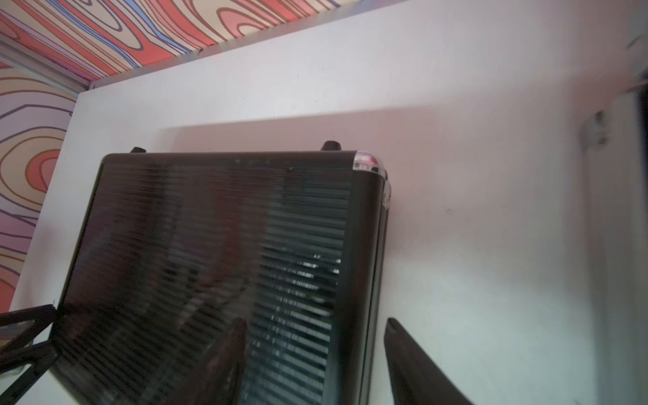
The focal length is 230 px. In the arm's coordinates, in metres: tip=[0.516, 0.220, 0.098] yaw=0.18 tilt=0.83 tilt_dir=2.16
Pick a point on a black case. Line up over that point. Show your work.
Black case: at (217, 238)
Going straight down, the gripper lands at: (334, 321)
Gap right in the image: about -0.085 m
Gap up in the image: about 0.044 m
Image right, in the arm's axes = (cos(yaw), sin(yaw)) = (cos(0.18), sin(0.18)) = (0.984, 0.179)
Image up, in the arm's axes = (-sin(yaw), cos(yaw)) = (-0.179, 0.984)
Move = gap right * image right + gap up * image up = -0.085 * (0.984, 0.179) + 0.044 * (-0.179, 0.984) = (-0.092, 0.028) m
Target = tip + move = (0.516, 0.220) + (-0.092, 0.028) = (0.424, 0.248) m
Length of the move = sqrt((-0.092)^2 + 0.028^2) = 0.096 m
Lined up to begin with (within 0.02 m)? 0.096 >= 0.02, so no
